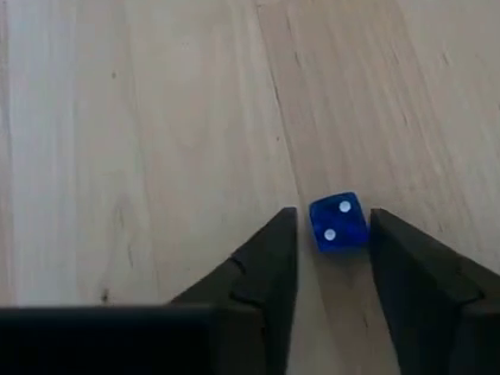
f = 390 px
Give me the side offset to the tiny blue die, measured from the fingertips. left 0.1 cm
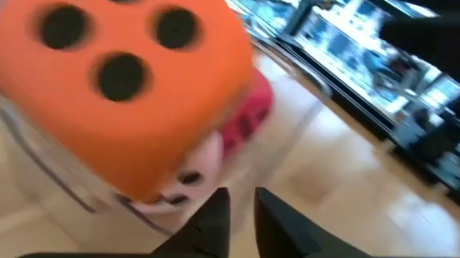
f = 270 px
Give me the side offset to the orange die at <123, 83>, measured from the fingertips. left 4.0 cm
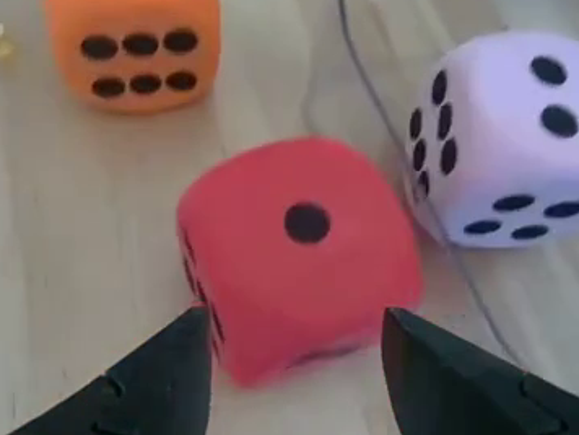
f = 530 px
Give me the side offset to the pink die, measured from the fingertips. right 10.3 cm
